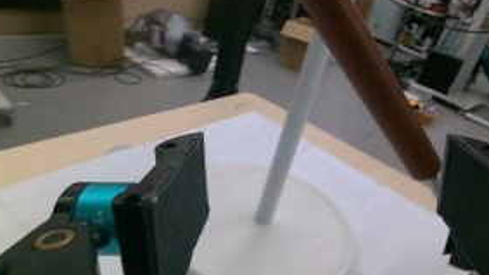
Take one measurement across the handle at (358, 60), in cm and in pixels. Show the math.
True size ≈ 1.5 cm
Edge pixels: (343, 70), (378, 48)
Size in the image = √((378 - 343)² + (70 - 48)²) = 41 px
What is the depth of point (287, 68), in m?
3.110
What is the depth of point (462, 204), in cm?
9.5
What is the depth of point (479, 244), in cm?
8.7
